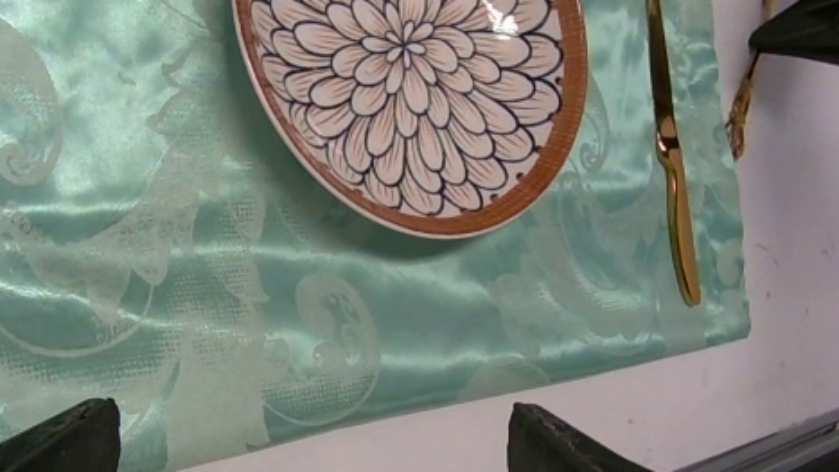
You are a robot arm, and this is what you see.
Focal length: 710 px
Which way is the cloth at <44, 201> from the gripper, left or right?
left
The gripper must shift which way to line up with the plate at <414, 49>, left or right?
right
State the distance between the gripper fingertips and the knife at <669, 153>. Spell it out.
forty-two centimetres
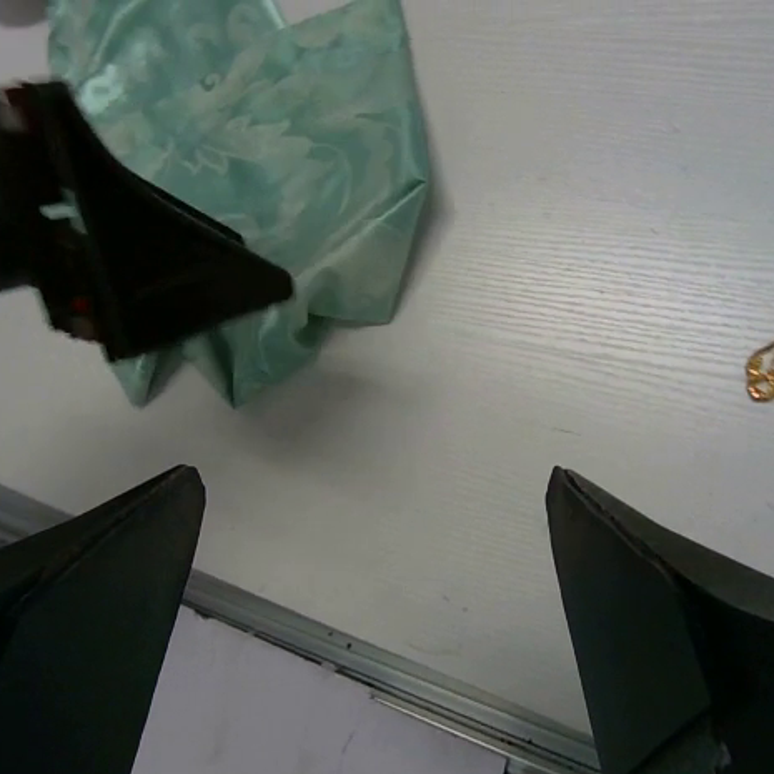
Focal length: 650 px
Which way is the cloth at <280, 129> from the gripper, left or right?
left
